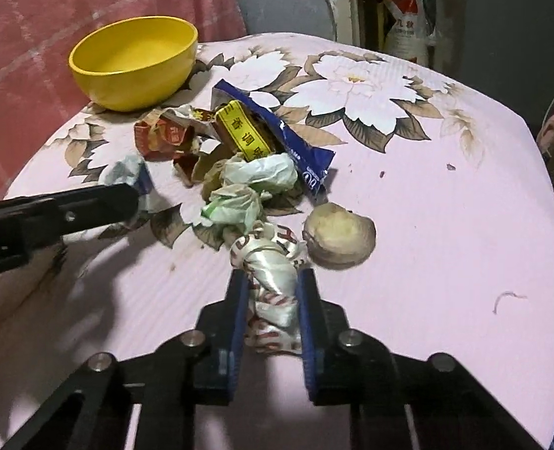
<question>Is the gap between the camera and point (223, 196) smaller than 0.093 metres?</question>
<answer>no</answer>
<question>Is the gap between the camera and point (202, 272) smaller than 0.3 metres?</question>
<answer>yes</answer>
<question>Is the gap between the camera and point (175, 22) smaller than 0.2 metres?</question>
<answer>no</answer>
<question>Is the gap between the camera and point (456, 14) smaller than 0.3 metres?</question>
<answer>no</answer>
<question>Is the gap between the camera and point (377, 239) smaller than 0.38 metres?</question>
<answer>yes</answer>
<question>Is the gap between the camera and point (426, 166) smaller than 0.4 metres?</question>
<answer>yes</answer>
